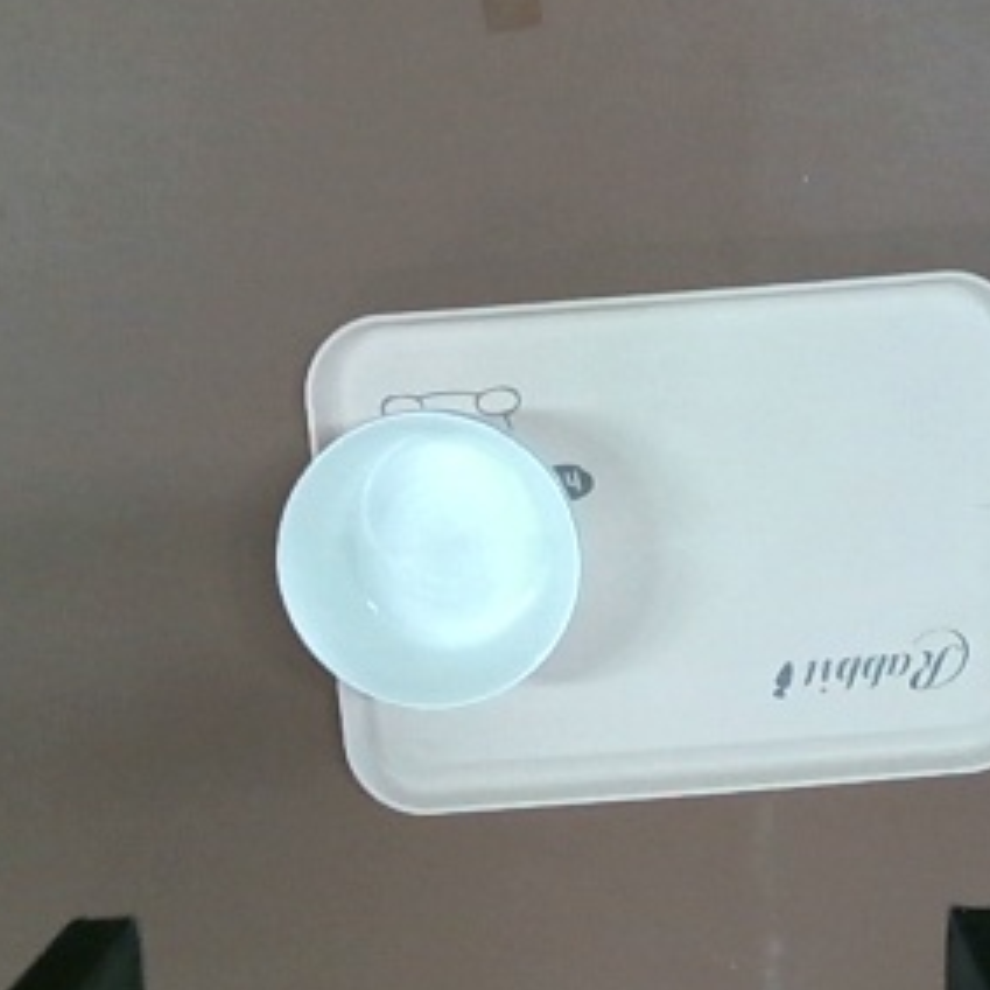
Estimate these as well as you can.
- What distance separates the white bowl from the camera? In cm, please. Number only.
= 57.4
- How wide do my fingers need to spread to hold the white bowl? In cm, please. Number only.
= 11.9
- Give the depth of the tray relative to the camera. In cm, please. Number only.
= 58.6
